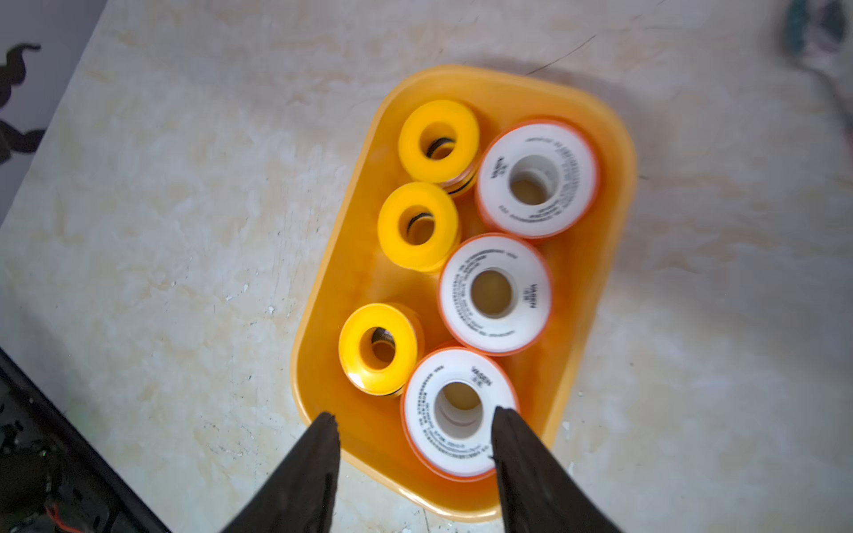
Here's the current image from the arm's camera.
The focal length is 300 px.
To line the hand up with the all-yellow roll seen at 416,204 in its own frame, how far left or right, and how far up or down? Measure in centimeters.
To center the all-yellow roll seen at 416,204 on the tool axis, the gripper moves 0.2 centimeters to the left and 2.4 centimeters up.
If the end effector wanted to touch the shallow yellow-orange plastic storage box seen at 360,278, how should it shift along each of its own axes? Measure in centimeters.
The hand-frame displacement from the fingertips to the shallow yellow-orange plastic storage box seen at 360,278 is 4.8 centimeters to the left, 3.4 centimeters down and 14.6 centimeters forward.
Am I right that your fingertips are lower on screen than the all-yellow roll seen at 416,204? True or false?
True.
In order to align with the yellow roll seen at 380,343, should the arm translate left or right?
left
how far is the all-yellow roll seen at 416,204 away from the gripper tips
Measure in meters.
About 0.148 meters from the all-yellow roll seen at 416,204.
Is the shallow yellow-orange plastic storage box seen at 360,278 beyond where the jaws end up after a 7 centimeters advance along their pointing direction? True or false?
True.
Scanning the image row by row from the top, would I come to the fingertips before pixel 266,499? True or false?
True.
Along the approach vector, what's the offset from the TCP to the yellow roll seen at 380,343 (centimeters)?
Still 11.6 centimeters.
